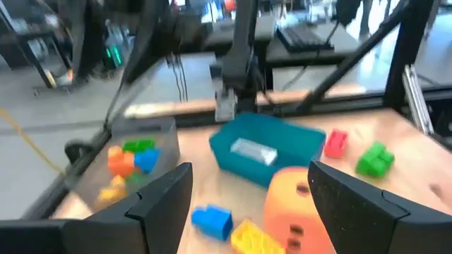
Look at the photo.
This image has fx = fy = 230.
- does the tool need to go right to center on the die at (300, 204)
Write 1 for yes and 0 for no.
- 1
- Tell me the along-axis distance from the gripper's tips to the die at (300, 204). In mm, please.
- About 118 millimeters.
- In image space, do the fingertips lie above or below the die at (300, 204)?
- The fingertips appear above the die at (300, 204) in the image.
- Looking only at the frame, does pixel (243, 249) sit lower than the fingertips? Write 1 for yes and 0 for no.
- 1.
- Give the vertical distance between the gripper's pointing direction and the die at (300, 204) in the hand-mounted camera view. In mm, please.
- 114 millimeters down in the wrist view.
